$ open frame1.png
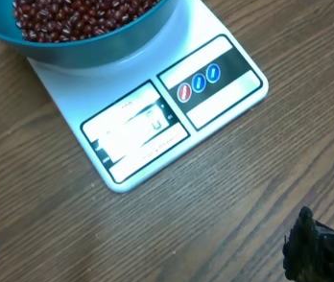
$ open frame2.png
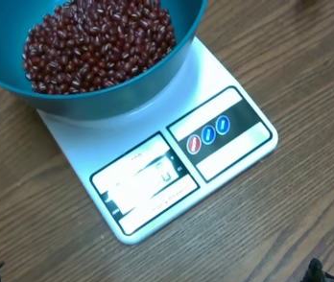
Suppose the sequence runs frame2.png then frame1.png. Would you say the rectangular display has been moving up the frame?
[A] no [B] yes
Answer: [B]
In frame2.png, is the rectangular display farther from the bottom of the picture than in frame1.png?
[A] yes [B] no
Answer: [B]
